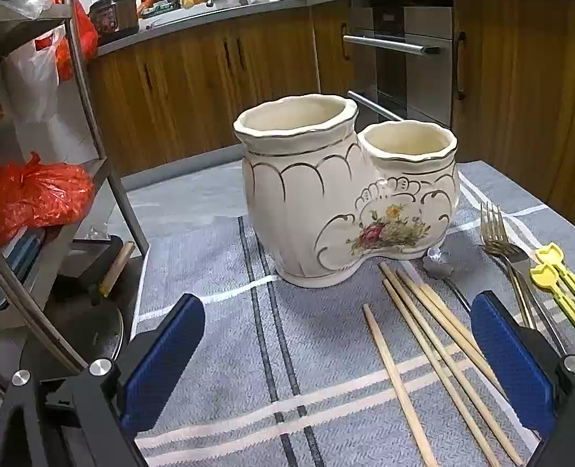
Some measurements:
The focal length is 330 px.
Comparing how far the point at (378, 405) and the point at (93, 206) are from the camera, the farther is the point at (93, 206).
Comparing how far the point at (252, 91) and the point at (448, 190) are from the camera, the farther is the point at (252, 91).
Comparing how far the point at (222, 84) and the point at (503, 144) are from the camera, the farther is the point at (222, 84).
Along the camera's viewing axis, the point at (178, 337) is 9.6 centimetres out.
